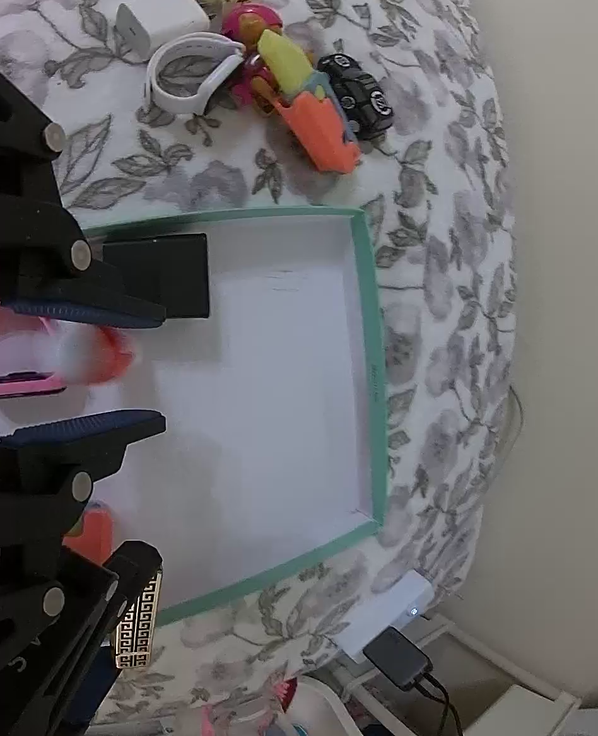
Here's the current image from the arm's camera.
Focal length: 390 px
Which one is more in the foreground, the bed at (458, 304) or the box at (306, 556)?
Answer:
box
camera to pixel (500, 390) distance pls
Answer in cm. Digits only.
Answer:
39.8
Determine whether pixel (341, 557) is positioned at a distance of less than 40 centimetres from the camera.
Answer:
yes
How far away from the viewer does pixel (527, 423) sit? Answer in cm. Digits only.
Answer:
41.7
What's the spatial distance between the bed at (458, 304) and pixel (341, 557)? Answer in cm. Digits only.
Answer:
24.6
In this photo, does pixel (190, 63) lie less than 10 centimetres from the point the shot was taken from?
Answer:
no
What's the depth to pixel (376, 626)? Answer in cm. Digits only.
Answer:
32.8
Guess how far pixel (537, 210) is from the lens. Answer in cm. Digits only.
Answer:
36.8
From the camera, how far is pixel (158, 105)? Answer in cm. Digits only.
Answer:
17.2
